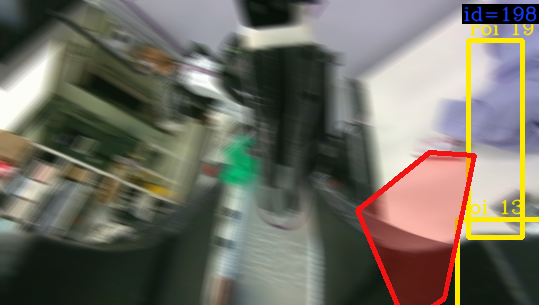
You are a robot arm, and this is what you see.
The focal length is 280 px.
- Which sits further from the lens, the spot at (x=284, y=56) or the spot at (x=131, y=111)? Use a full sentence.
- Of the spot at (x=131, y=111) and the spot at (x=284, y=56), the camera is farther from the spot at (x=131, y=111).
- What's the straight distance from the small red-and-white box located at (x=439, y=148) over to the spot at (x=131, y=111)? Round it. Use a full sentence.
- The direct distance between the small red-and-white box located at (x=439, y=148) and the spot at (x=131, y=111) works out to 18 ft.
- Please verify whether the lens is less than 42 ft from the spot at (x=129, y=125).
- Yep
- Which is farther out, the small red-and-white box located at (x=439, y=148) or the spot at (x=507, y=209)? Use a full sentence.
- Looking at the small red-and-white box located at (x=439, y=148) and the spot at (x=507, y=209), the one further back is the small red-and-white box located at (x=439, y=148).
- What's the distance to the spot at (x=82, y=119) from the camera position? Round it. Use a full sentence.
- The camera is separated from the spot at (x=82, y=119) by 16 ft.
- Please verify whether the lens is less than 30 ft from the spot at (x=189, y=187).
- Yep
